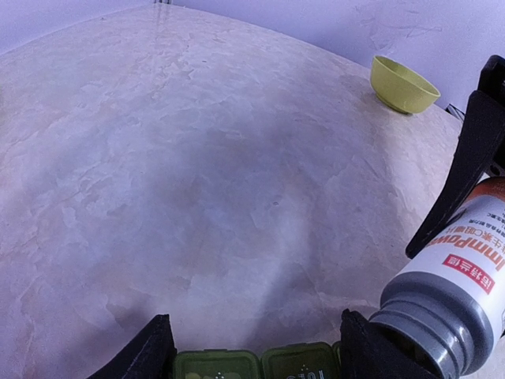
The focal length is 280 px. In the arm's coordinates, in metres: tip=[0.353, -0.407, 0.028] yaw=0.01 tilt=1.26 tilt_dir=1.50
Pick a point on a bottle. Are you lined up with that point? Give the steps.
Bottle: pixel (443, 309)
Spot straight below the gripper: (245, 340)
Error right in the image ≈ 0.048 m
Error up in the image ≈ -0.011 m (measured in the arm's xy plane; from this camera angle, the point appears above the landing spot)
Image right, in the arm's axes = (cos(yaw), sin(yaw)) = (cos(0.01), sin(0.01)) = (1.000, 0.010)
Image up, in the arm's axes = (-sin(yaw), cos(yaw)) = (-0.010, 1.000)
Move = error right × image right + error up × image up = 0.048 × (1.000, 0.010) + (-0.011) × (-0.010, 1.000) = (0.048, -0.011) m
Target = tip + move = (0.353, -0.407) + (0.048, -0.011) = (0.401, -0.418) m
Length of the move = √(0.048² + (-0.011)²) = 0.049 m
Lined up (within 0.02 m)? 0.049 ≥ 0.02, so no
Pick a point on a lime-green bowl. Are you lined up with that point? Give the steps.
Lime-green bowl: pixel (400, 87)
Spot straight below the gripper: (245, 340)
Error right in the image ≈ 0.192 m
Error up in the image ≈ 0.279 m
Image right, in the arm's axes = (cos(yaw), sin(yaw)) = (cos(0.01), sin(0.01)) = (1.000, 0.010)
Image up, in the arm's axes = (-sin(yaw), cos(yaw)) = (-0.010, 1.000)
Move = error right × image right + error up × image up = 0.192 × (1.000, 0.010) + 0.279 × (-0.010, 1.000) = (0.189, 0.281) m
Target = tip + move = (0.353, -0.407) + (0.189, 0.281) = (0.542, -0.126) m
Length of the move = √(0.189² + 0.281²) = 0.339 m
Lined up (within 0.02 m)? 0.339 ≥ 0.02, so no
